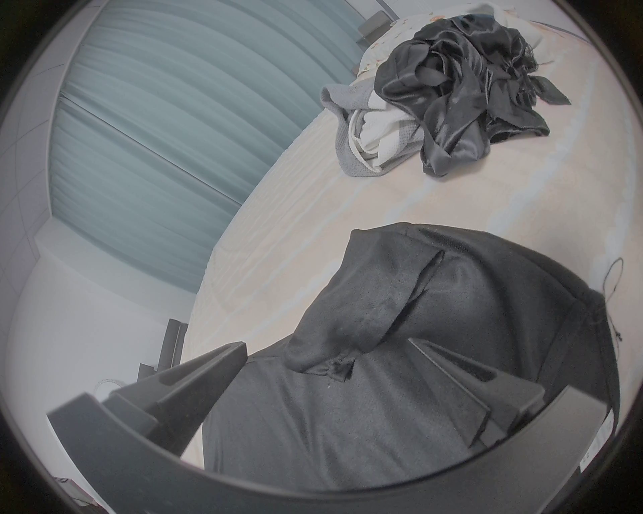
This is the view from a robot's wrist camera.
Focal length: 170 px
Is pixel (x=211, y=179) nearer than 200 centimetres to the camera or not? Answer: yes
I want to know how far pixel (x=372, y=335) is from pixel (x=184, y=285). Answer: 266.4 centimetres
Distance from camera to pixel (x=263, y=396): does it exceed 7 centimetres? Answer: yes
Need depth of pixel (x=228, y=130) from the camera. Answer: 97.4 centimetres
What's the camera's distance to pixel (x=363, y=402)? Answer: 9.6 centimetres
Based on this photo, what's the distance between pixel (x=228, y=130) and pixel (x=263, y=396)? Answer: 146.2 centimetres
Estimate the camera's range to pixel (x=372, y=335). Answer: 11.1 centimetres
